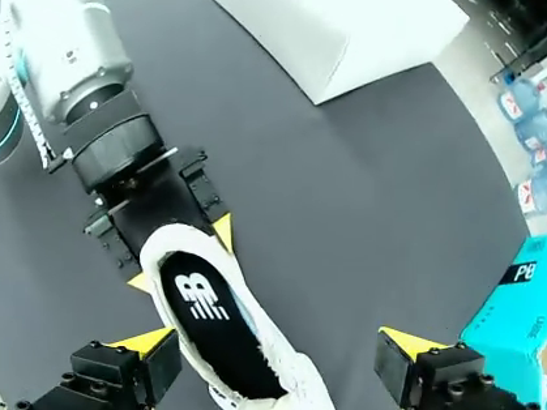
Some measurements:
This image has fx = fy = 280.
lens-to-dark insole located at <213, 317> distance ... 241 mm.
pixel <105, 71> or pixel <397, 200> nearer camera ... Pixel <105, 71>.
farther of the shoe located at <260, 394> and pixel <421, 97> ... Pixel <421, 97>.
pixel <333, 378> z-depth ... 274 mm.
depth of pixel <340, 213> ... 322 mm.
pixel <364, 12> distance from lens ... 192 mm.
